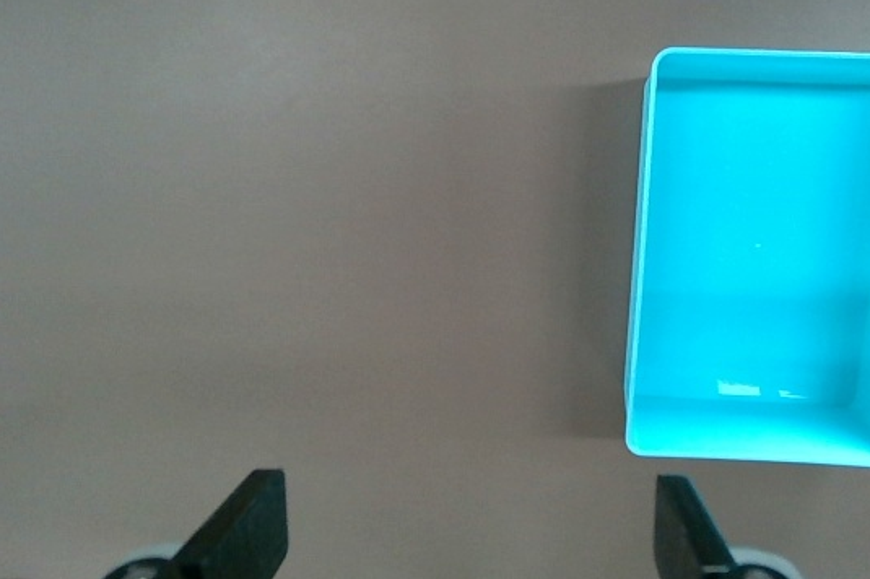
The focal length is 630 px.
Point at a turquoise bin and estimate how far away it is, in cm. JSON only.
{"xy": [809, 176], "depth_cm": 56.4}
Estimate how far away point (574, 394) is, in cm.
61.2
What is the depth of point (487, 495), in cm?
63.7
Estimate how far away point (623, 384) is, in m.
0.574
